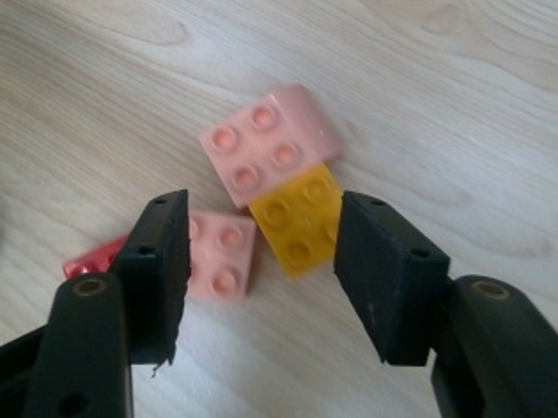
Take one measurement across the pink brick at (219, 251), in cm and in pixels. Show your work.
Actual size ≈ 3.1 cm
Opposite edges: (213, 300), (224, 214)
Size in the image = √((224 - 213)² + (300 - 214)²) = 87 px
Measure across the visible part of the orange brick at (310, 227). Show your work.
Actual size ≈ 3.1 cm
Opposite edges: (285, 182), (328, 259)
Size in the image = √((328 - 285)² + (259 - 182)²) = 88 px
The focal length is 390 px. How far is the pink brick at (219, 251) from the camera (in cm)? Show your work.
Distance from the camera = focal length · actual size / size in the image = 390 · 3.1 / 87 = 13.9 cm
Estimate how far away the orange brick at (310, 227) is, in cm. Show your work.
Distance from the camera = focal length · actual size / size in the image = 390 · 3.1 / 88 = 13.7 cm
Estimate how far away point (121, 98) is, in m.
0.170
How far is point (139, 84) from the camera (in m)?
0.170
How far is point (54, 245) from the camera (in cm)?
16.8
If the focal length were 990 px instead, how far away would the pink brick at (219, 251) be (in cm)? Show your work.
Distance from the camera = focal length · actual size / size in the image = 990 · 3.1 / 87 = 35.3 cm
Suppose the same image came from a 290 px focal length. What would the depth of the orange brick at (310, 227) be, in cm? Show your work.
Distance from the camera = focal length · actual size / size in the image = 290 · 3.1 / 88 = 10.2 cm
